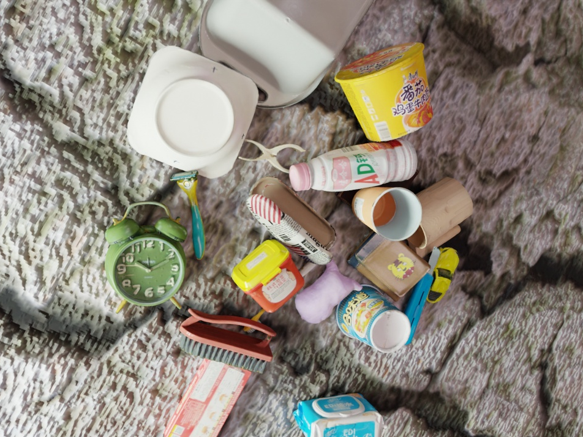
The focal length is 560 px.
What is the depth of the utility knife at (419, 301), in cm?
97.3
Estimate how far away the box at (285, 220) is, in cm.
85.8
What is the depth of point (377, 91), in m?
0.803
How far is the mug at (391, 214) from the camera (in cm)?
86.5
